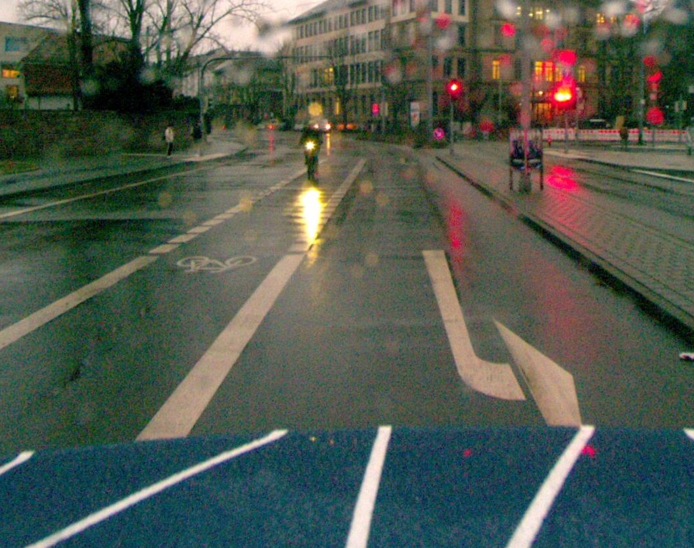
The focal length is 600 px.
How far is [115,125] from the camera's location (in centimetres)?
3193

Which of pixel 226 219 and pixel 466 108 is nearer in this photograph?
pixel 226 219

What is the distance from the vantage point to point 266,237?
9.37 m

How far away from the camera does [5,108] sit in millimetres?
27755

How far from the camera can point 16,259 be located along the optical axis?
27.7ft

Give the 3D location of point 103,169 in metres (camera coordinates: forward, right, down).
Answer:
(22.17, -8.76, -3.83)

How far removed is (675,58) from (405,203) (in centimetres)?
6184

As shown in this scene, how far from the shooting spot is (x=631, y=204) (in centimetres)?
1163

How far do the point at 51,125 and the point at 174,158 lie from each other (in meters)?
5.80

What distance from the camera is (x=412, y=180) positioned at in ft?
55.4

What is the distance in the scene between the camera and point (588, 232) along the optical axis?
815 cm

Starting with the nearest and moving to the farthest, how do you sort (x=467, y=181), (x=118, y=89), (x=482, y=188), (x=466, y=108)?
1. (x=482, y=188)
2. (x=467, y=181)
3. (x=118, y=89)
4. (x=466, y=108)

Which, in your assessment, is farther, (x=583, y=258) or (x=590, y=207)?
(x=590, y=207)

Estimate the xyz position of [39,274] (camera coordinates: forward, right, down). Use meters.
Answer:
(7.56, -3.60, -0.05)

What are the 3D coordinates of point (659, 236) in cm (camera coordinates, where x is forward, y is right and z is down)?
(835, 448, -51)

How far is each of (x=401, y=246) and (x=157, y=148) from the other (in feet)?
99.9

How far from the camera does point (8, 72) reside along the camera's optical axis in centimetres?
7900

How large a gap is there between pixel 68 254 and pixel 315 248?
3.36 meters

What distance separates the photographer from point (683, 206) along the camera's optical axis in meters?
11.3

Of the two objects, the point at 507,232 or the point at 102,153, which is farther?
the point at 102,153

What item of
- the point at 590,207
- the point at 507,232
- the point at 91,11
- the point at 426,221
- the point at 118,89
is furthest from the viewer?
the point at 91,11

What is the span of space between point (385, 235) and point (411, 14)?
238 feet

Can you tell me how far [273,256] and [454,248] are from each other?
239 cm
